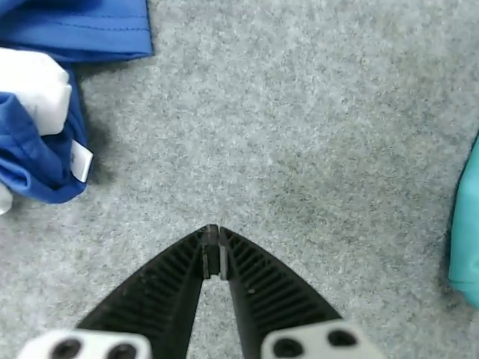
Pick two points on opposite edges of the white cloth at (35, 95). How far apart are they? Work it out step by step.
Real size ≈ 2.7 cm
Edges: (35, 52), (35, 125)
Apparent size = 125 - 52 = 73 px
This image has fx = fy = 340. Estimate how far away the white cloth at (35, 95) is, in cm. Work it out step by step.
Distance = focal length * real size / apparent size = 340 * 2.7 / 73 = 12.6 cm
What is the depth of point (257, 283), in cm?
9.8
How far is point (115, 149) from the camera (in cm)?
16.9
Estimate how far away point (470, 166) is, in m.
0.174
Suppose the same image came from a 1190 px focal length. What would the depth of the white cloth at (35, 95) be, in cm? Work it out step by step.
Distance = focal length * real size / apparent size = 1190 * 2.7 / 73 = 44.0 cm
